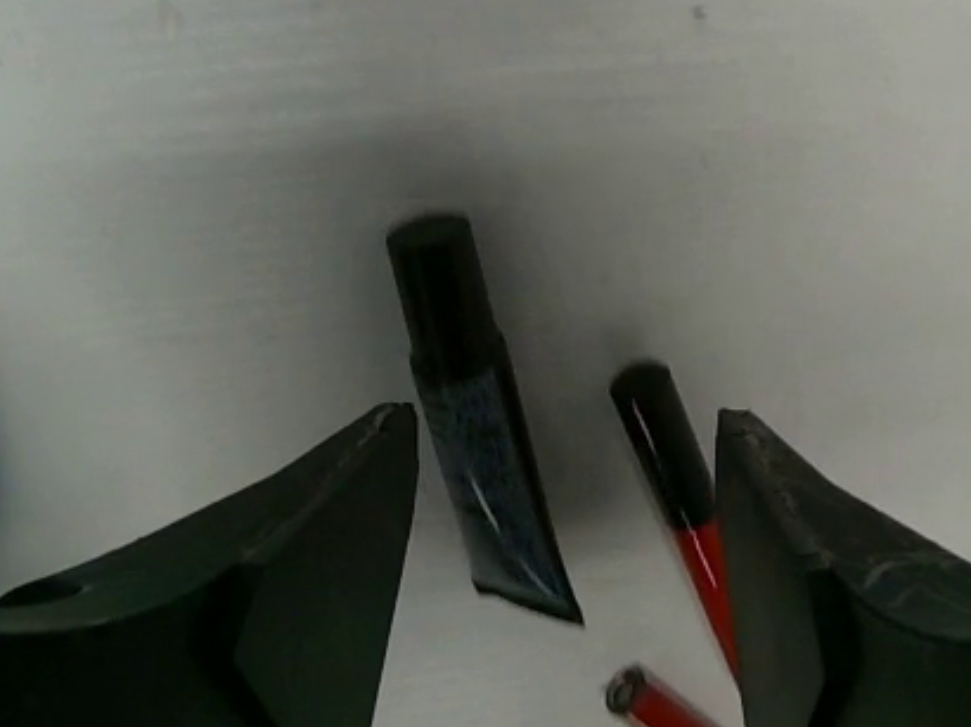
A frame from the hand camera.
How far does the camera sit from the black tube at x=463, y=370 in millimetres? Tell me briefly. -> Maybe 173 mm.
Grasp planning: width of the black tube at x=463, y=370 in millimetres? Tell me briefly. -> Roughly 18 mm.
